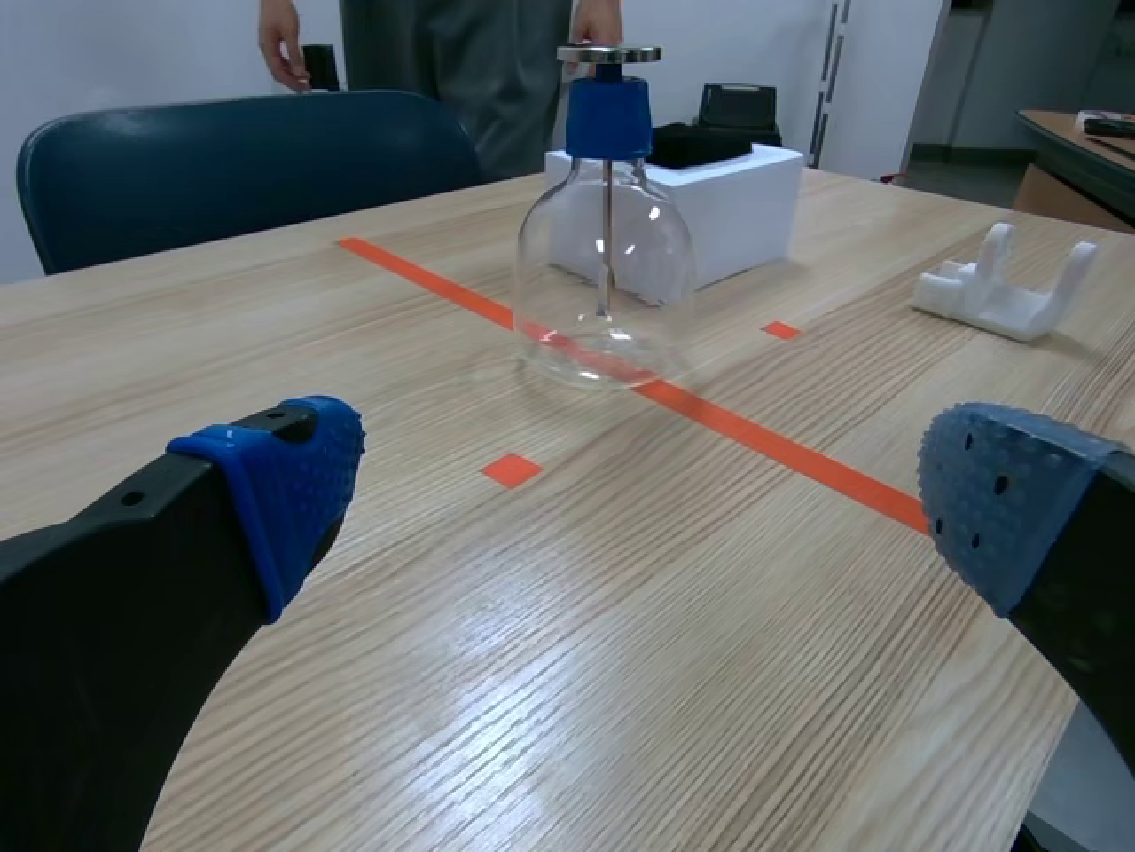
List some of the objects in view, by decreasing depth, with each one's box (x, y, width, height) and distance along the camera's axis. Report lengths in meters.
1. blue chair: [18, 91, 463, 182], 0.556 m
2. white box: [546, 146, 257, 143], 0.472 m
3. white plastic holder: [913, 222, 185, 121], 0.431 m
4. clear glass bottle: [513, 46, 182, 341], 0.311 m

